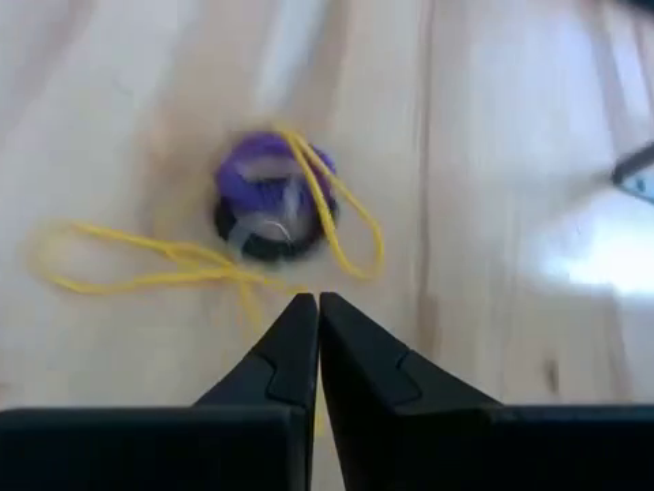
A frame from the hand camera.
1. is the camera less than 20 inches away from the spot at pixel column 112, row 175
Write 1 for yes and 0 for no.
1
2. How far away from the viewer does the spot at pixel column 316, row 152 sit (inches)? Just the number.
7.2
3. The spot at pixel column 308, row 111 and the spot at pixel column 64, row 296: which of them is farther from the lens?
spot at pixel column 308, row 111
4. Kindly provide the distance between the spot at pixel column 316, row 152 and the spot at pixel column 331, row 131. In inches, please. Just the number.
1.5
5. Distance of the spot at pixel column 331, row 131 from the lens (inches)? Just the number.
8.5
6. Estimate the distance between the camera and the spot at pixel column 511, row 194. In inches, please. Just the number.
9.8
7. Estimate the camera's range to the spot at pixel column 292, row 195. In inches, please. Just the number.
6.8
